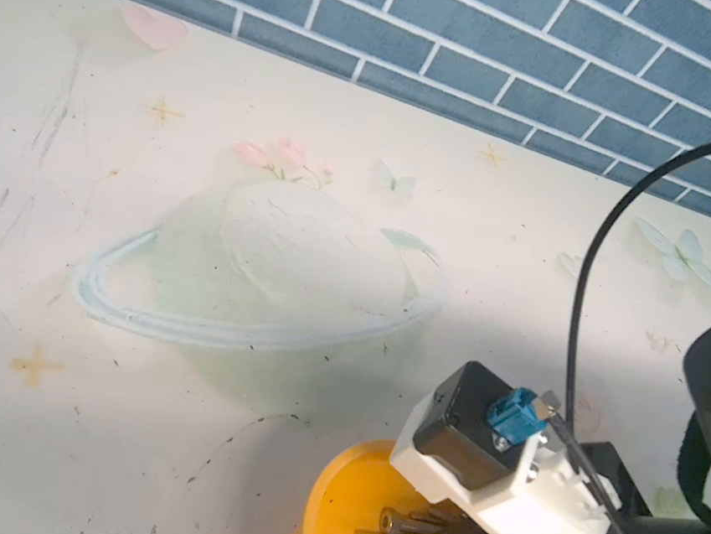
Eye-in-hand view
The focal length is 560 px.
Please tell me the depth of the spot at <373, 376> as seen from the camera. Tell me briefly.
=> The distance from the camera to the spot at <373, 376> is 37.2 cm.
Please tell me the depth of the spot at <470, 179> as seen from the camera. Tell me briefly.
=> The distance from the camera to the spot at <470, 179> is 55.6 cm.
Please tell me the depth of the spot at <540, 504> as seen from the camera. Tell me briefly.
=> The distance from the camera to the spot at <540, 504> is 19.8 cm.
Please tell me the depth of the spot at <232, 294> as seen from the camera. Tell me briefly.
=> The distance from the camera to the spot at <232, 294> is 36.3 cm.
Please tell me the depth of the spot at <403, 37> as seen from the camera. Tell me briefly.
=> The distance from the camera to the spot at <403, 37> is 57.3 cm.
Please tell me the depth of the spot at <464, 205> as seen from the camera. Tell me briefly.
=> The distance from the camera to the spot at <464, 205> is 52.7 cm.
